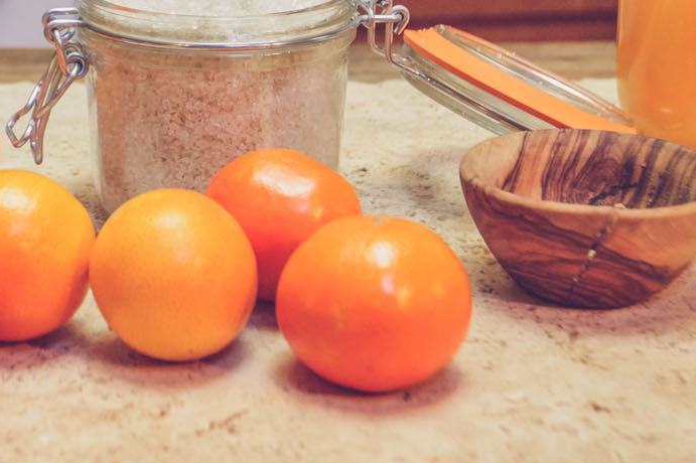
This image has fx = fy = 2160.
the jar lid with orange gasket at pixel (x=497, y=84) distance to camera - 86.9cm
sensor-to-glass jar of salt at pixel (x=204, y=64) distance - 81.7cm
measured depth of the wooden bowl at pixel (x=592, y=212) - 75.8cm
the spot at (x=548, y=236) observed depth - 76.7cm
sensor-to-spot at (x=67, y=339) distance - 76.7cm
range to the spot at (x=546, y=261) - 77.5cm
